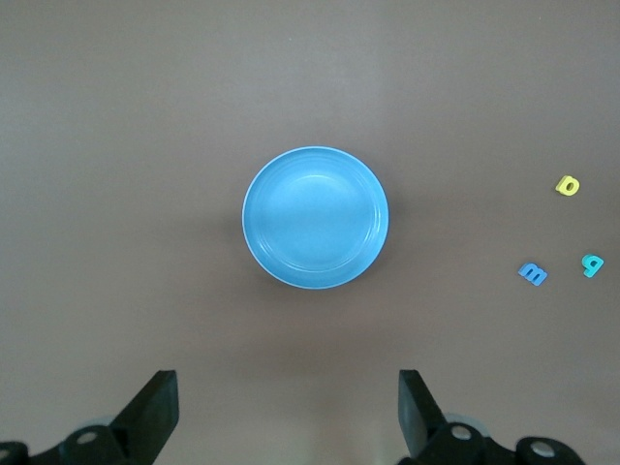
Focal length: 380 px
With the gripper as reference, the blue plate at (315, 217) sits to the right.
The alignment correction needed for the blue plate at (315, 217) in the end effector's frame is 1 centimetre right and 6 centimetres up.
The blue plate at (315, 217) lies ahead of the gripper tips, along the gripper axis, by 37 centimetres.
